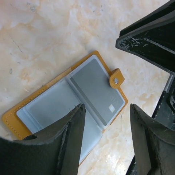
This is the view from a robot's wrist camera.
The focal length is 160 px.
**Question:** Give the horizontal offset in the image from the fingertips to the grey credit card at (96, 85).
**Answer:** left: 0.6 in

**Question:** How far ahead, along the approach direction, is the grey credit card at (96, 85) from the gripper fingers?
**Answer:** 2.5 in

